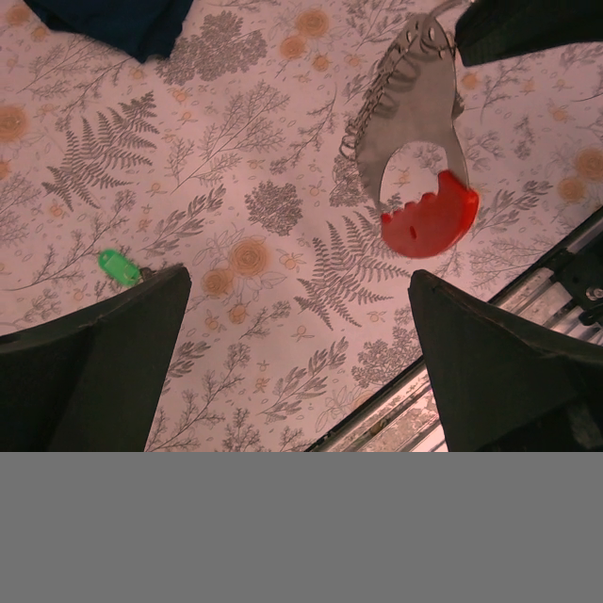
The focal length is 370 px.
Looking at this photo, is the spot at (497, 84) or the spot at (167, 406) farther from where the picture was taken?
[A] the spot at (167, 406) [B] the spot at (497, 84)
[B]
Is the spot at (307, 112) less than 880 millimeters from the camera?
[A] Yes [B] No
[A]
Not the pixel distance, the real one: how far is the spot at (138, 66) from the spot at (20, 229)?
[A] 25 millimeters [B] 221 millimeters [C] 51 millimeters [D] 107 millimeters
[B]
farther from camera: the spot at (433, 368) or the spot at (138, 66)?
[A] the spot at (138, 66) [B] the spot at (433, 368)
[A]
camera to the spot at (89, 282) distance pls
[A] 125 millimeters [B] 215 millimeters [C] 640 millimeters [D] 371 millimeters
[D]
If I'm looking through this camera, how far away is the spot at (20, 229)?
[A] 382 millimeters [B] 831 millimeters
[A]
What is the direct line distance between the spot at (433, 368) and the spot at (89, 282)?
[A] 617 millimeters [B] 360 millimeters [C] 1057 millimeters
[B]
